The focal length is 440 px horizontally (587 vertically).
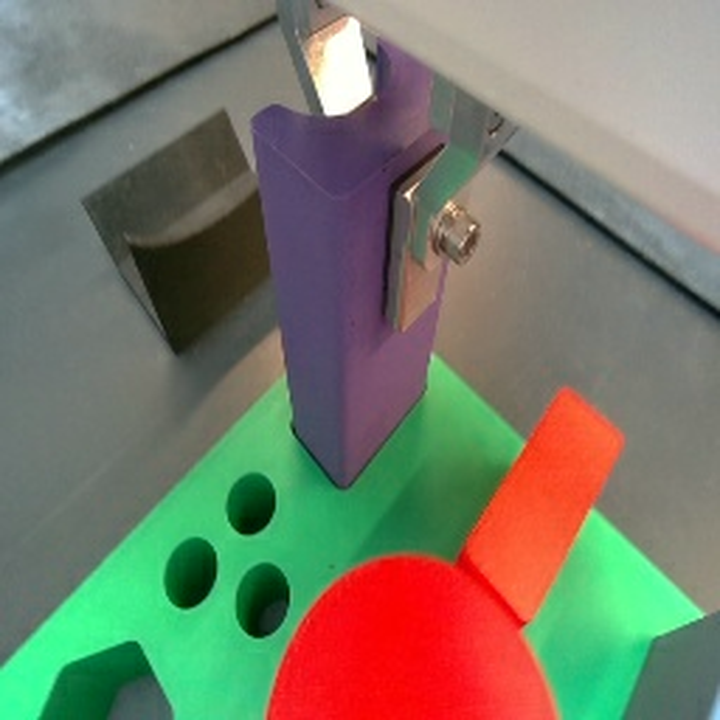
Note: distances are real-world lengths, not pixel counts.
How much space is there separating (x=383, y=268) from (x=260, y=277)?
0.630 ft

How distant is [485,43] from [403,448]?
173 millimetres

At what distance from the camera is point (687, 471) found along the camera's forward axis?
0.255 m

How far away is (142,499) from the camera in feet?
0.814

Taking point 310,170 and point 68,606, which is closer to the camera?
point 310,170

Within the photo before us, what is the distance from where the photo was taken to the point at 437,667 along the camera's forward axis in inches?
3.10

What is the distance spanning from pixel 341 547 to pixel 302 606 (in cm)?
2.9

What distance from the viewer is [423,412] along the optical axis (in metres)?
0.230

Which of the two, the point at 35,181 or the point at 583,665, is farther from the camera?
the point at 35,181

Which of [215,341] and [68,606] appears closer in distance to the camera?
[68,606]

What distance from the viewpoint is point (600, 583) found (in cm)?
17.6

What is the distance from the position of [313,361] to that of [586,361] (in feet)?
0.682

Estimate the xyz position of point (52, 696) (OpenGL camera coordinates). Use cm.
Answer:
(-10.9, -9.1, -15.8)

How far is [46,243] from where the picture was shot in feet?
1.106

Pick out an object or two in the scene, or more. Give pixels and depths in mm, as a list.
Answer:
- green board (125,563): 181 mm

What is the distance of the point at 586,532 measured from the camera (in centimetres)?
18.7

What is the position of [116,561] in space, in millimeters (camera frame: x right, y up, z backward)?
(-97, -62, -181)

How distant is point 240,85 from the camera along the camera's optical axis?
0.431 meters
